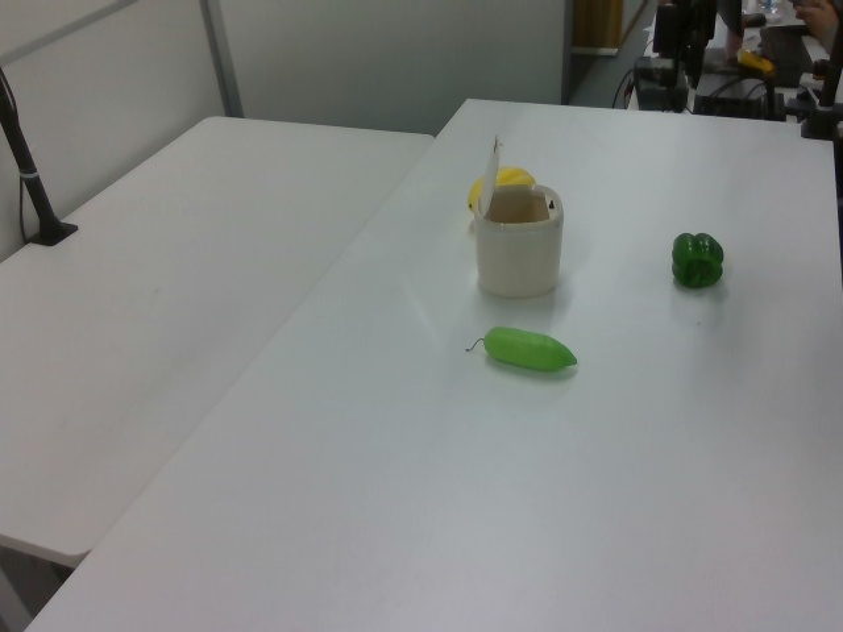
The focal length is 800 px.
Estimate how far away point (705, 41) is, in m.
1.096
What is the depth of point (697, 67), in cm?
111.5
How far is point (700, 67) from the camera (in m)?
1.113
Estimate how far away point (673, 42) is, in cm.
101.5
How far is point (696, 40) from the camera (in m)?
1.104
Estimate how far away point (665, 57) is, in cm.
103.8
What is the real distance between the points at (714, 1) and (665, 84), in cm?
14.3
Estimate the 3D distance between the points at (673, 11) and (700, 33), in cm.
10.7
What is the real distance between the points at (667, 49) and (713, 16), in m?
0.137
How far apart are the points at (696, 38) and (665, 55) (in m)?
0.106
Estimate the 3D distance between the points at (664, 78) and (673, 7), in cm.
9.0
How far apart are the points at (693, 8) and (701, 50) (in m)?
0.085
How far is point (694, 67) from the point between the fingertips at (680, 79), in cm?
4.4
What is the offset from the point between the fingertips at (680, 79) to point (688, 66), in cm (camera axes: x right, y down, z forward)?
2.0, -2.7, 2.9
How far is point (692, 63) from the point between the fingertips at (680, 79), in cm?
4.5
